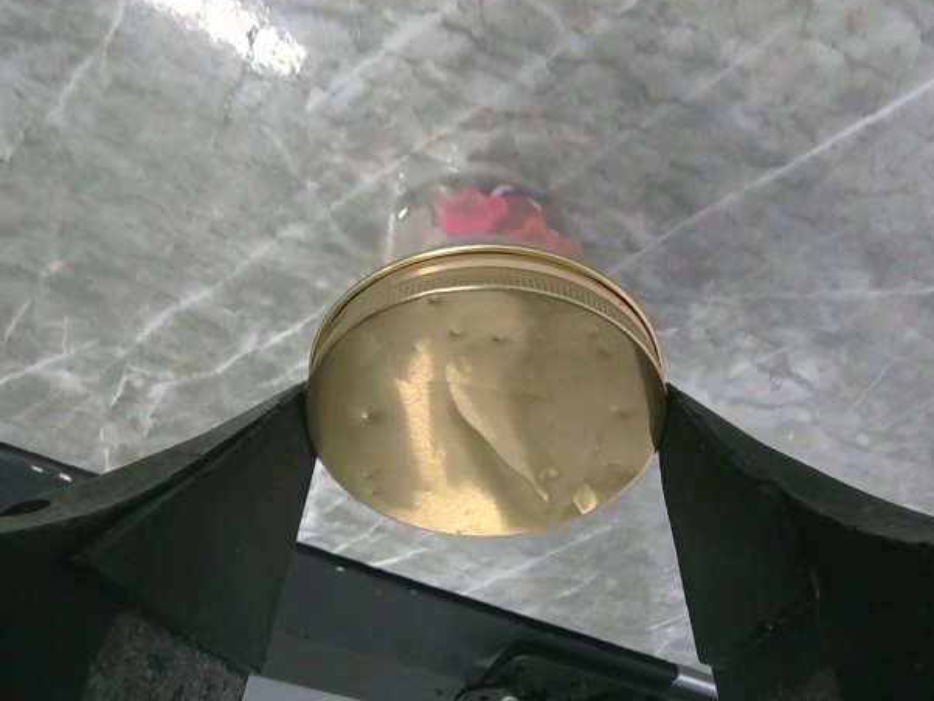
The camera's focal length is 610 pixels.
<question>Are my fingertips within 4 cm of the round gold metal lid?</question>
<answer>yes</answer>
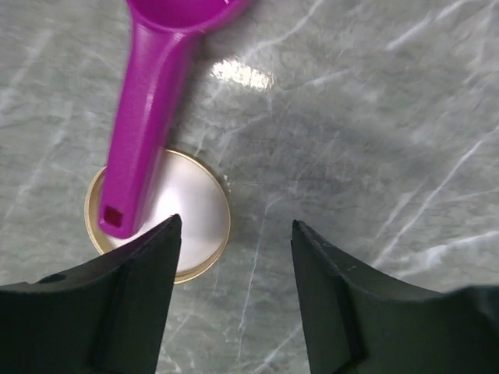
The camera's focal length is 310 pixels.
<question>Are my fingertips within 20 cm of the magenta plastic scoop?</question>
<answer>yes</answer>
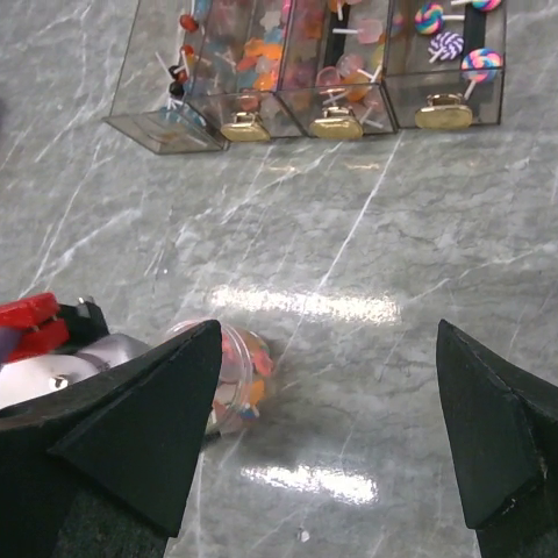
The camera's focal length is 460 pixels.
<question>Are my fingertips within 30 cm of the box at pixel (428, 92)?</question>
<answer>yes</answer>
